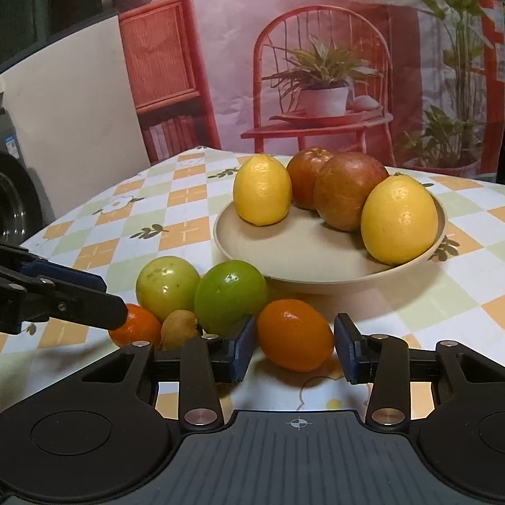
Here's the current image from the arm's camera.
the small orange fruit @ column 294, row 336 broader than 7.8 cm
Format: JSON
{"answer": false}
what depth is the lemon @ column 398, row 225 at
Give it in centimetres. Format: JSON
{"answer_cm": 20.4}
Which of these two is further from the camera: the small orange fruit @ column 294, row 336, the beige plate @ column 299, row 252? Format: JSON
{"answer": "beige plate"}
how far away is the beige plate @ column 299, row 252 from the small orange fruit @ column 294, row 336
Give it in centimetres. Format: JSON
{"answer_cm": 13.1}
